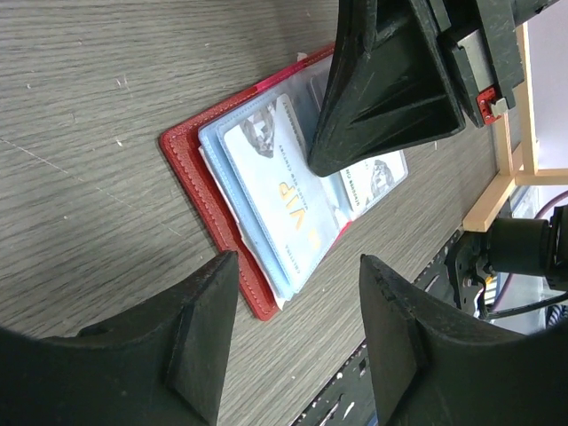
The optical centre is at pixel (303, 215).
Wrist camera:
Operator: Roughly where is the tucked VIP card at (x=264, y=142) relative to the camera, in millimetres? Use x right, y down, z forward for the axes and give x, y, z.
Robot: (-19, -35, 184)
